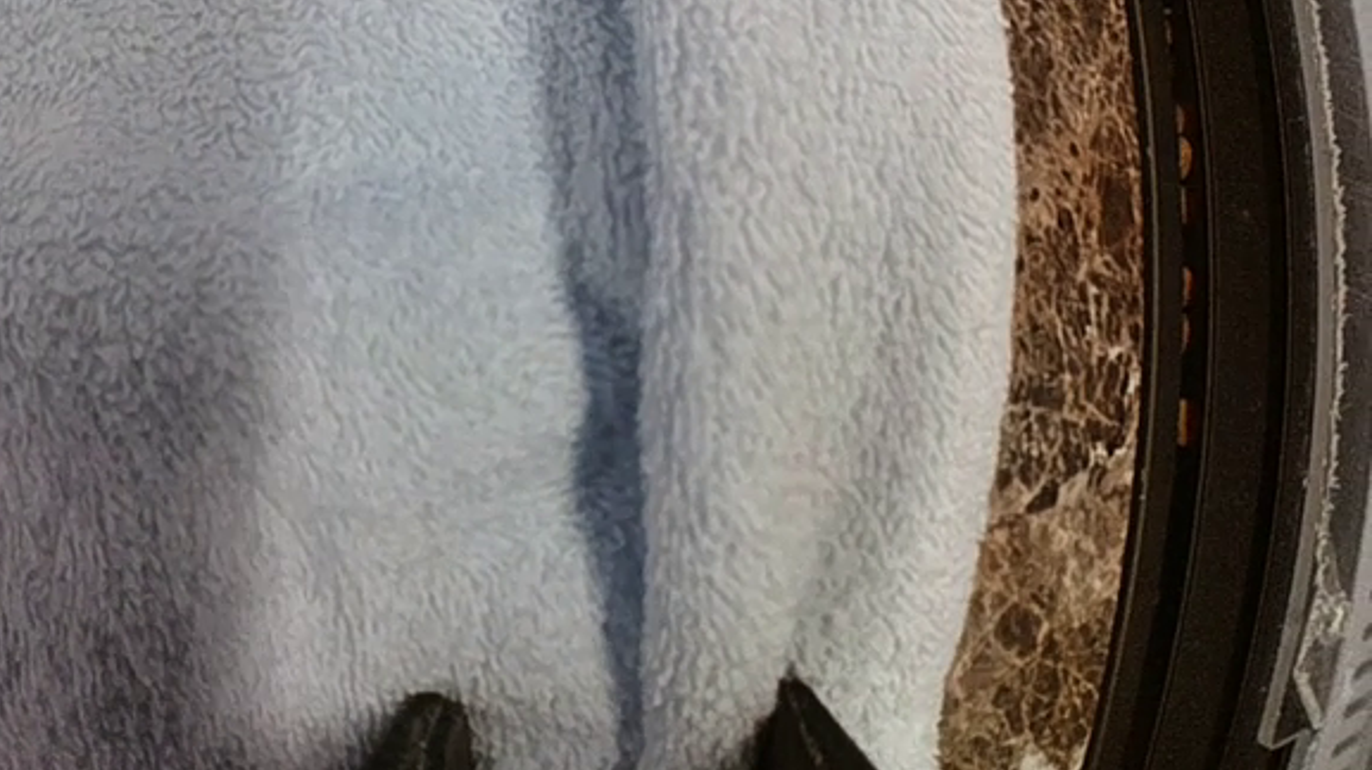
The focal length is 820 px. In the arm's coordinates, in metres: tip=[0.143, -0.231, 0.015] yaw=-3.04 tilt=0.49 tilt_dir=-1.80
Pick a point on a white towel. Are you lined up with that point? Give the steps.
White towel: pixel (433, 158)
Going straight down, the gripper lands at: (610, 724)
Offset right in the picture: about -0.019 m
Offset up in the picture: about 0.068 m
Picture right, in the arm's axes = (cos(yaw), sin(yaw)) = (cos(-3.04), sin(-3.04)) = (-0.995, -0.101)
Picture up, in the arm's axes = (-sin(yaw), cos(yaw)) = (0.101, -0.995)
Move = offset right * picture right + offset up * picture up = -0.019 * (-0.995, -0.101) + 0.068 * (0.101, -0.995) = (0.026, -0.066) m
Target = tip + move = (0.143, -0.231) + (0.026, -0.066) = (0.169, -0.297) m
Distance to move = sqrt(0.026^2 + (-0.066)^2) = 0.071 m
Lined up (within 0.02 m)? 0.071 >= 0.02, so no
